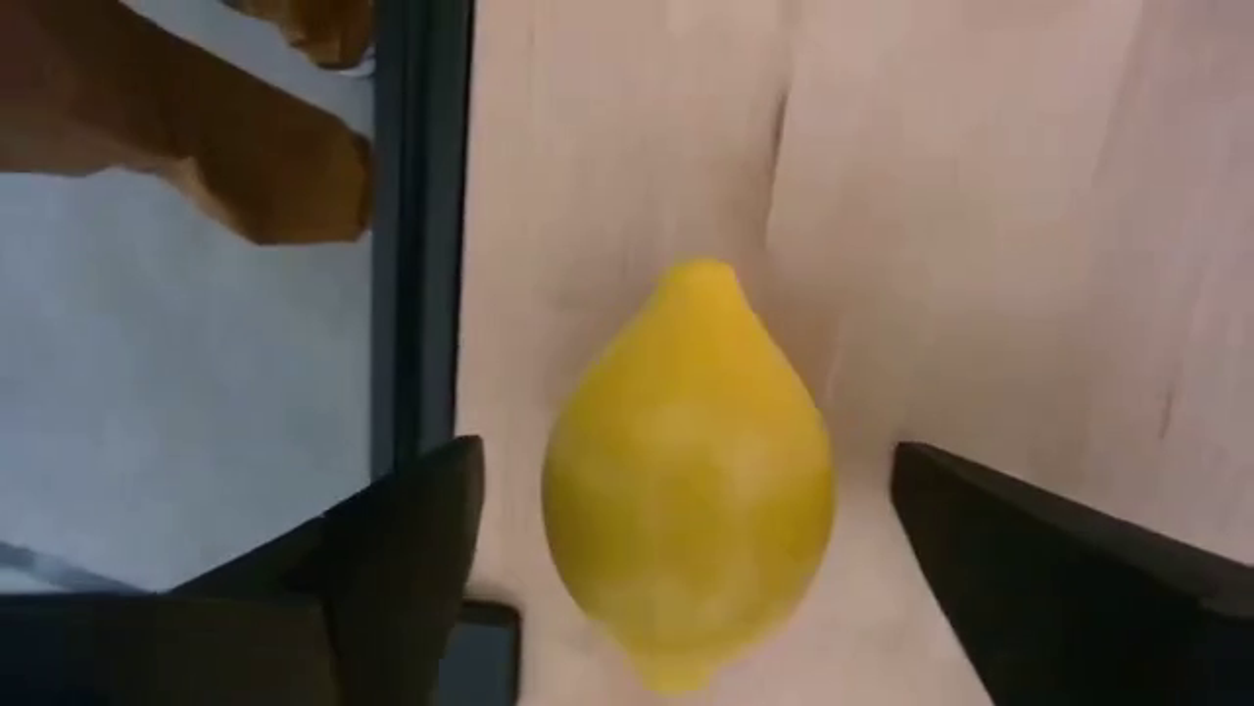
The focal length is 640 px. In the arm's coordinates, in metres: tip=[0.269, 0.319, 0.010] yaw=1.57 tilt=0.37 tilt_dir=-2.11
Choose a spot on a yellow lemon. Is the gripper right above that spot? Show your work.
Yellow lemon: at (686, 420)
Where the gripper would land: (684, 467)
Offset right in the image ≈ 0.005 m
Offset up in the image ≈ 0.014 m
Image right, in the arm's axes = (cos(yaw), sin(yaw)) = (cos(1.57), sin(1.57)) = (0.001, 1.000)
Image up, in the arm's axes = (-sin(yaw), cos(yaw)) = (-1.000, 0.001)
Move = offset right × image right + offset up × image up = 0.005 × (0.001, 1.000) + 0.014 × (-1.000, 0.001) = (-0.014, 0.005) m
New position = tip + move = (0.269, 0.319) + (-0.014, 0.005) = (0.255, 0.324) m
Length of the move = √((-0.014)² + 0.005²) = 0.015 m
Lined up (within 0.02 m)? 0.015 < 0.02, so yes
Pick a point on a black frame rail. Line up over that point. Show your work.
Black frame rail: at (422, 218)
Where the gripper would land: (684, 467)
Offset right in the image ≈ -0.051 m
Offset up in the image ≈ 0.042 m
Image right, in the arm's axes = (cos(yaw), sin(yaw)) = (cos(1.57), sin(1.57)) = (0.001, 1.000)
Image up, in the arm's axes = (-sin(yaw), cos(yaw)) = (-1.000, 0.001)
Move = offset right × image right + offset up × image up = -0.051 × (0.001, 1.000) + 0.042 × (-1.000, 0.001) = (-0.042, -0.051) m
New position = tip + move = (0.269, 0.319) + (-0.042, -0.051) = (0.227, 0.268) m
Length of the move = √((-0.042)² + (-0.051)²) = 0.066 m
Lined up already (within 0.02 m)? 0.066 ≥ 0.02, so no
